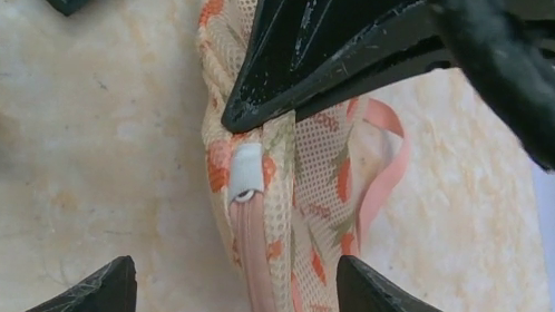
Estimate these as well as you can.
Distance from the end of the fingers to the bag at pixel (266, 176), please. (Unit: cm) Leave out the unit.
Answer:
3.7
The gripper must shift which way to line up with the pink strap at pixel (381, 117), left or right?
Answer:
right
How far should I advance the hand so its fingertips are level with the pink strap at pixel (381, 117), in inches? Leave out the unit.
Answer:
8.6
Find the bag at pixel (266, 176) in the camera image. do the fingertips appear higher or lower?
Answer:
lower
